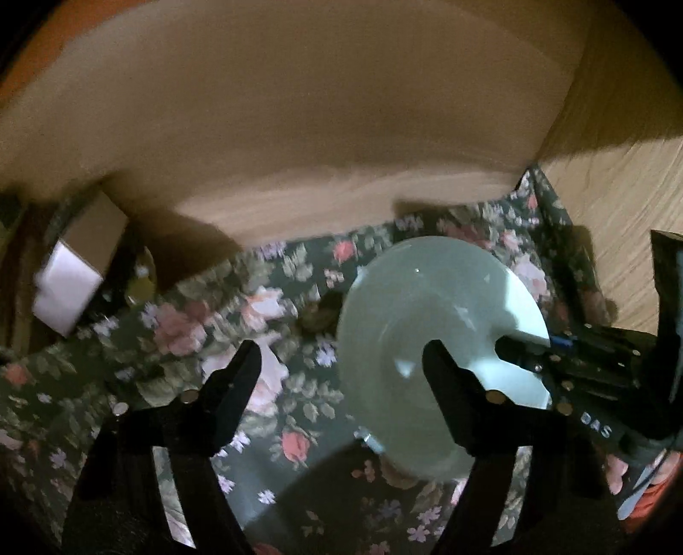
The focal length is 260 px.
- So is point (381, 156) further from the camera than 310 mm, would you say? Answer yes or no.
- no
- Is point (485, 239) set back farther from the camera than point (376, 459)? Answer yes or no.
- yes
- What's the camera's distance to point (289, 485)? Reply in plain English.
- In this image, the depth of point (289, 485) is roughly 111 mm.
